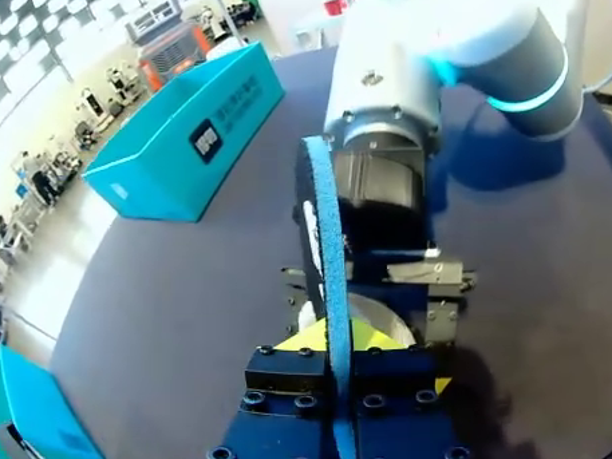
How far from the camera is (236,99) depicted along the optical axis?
45.8 cm

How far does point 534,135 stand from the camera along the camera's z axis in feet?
0.658

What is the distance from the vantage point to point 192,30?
225.9cm

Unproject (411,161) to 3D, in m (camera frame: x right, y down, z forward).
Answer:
(0.058, -0.037, 0.144)

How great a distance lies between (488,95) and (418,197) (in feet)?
0.529

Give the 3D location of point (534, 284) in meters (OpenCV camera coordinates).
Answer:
(0.196, 0.053, 0.184)

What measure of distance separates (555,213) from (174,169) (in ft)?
1.554

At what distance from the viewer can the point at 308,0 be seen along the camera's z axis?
1.738 metres

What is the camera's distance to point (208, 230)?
1.280 ft

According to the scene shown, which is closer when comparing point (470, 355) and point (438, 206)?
point (470, 355)

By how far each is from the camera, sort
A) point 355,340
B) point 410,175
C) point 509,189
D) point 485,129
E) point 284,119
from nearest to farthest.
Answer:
point 355,340, point 410,175, point 509,189, point 485,129, point 284,119

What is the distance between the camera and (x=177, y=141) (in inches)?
14.24

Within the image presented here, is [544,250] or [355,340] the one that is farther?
[544,250]

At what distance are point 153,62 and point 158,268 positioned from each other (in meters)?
2.855

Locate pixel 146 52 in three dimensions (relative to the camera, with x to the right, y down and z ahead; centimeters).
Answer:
(-171.8, -174.5, 215.4)

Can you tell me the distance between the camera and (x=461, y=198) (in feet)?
0.873

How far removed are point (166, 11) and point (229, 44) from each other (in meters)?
1.281

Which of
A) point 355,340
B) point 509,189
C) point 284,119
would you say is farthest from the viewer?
point 284,119

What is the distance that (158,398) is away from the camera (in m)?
0.256

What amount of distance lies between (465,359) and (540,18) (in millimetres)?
265

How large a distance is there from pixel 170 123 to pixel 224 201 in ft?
0.466

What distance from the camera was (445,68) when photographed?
0.185 meters

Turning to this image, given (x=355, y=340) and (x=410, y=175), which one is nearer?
(x=355, y=340)
